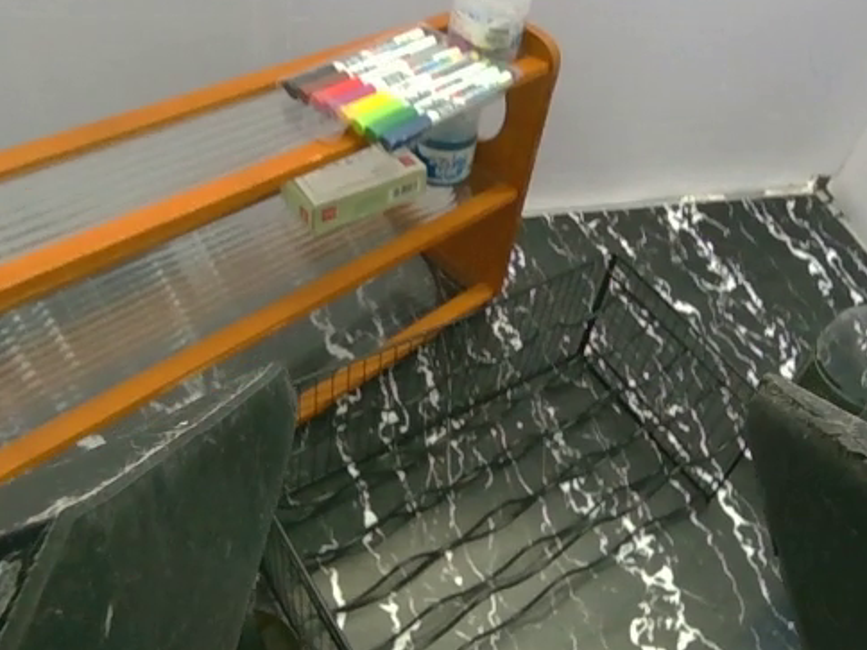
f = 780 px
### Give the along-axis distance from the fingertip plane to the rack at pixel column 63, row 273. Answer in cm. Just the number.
16.9

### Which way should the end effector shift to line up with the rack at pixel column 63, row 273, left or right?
left

